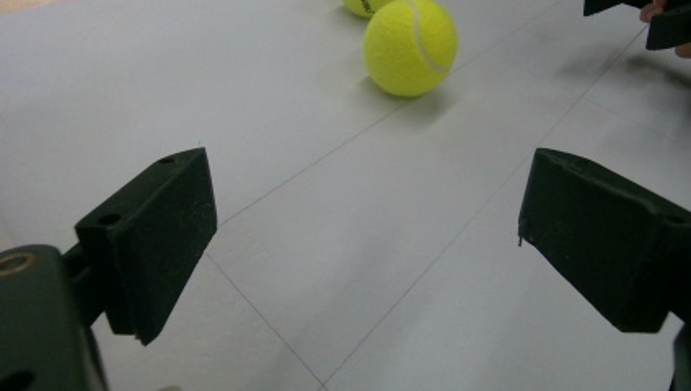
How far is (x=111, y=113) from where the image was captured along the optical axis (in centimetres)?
22.9

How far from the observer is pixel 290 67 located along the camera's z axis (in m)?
0.283

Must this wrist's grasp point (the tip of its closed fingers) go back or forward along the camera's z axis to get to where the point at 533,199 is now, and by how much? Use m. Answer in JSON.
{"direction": "back", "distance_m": 0.020}

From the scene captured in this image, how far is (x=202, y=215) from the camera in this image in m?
0.091

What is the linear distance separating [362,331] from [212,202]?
9.4 centimetres

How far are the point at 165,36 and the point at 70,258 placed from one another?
28.9cm

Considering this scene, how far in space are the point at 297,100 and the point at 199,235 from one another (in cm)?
18.6

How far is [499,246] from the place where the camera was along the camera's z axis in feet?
0.633

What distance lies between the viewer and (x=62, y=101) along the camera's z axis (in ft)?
0.756

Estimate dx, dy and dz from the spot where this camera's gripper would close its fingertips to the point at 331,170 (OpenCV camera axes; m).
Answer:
(-0.013, -0.011, 0.109)

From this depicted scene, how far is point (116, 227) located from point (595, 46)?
0.452 m

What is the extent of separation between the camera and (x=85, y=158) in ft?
0.663

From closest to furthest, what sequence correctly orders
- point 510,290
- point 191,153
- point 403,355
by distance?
point 191,153
point 403,355
point 510,290

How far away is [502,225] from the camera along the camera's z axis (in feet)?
0.664

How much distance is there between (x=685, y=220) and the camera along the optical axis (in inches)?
2.32

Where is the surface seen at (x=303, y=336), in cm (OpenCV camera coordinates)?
(-1.8, 6.1, 15.2)

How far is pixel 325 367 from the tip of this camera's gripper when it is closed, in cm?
8.5

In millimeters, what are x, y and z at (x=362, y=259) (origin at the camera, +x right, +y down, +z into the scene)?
(9, 32, 179)

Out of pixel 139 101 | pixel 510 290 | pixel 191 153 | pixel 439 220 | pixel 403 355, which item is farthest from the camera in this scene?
pixel 139 101

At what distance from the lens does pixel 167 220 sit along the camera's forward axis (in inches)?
2.95

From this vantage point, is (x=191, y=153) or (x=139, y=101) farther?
(x=139, y=101)

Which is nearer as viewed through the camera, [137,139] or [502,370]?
[502,370]

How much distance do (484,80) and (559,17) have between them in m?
0.193

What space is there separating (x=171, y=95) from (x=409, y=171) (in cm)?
17.3

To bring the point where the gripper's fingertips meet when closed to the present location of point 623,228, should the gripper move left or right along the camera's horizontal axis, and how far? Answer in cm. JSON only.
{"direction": "right", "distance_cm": 4.7}

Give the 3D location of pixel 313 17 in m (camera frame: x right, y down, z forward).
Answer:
(-0.031, -0.173, 0.341)

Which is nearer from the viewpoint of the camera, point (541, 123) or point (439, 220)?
point (439, 220)
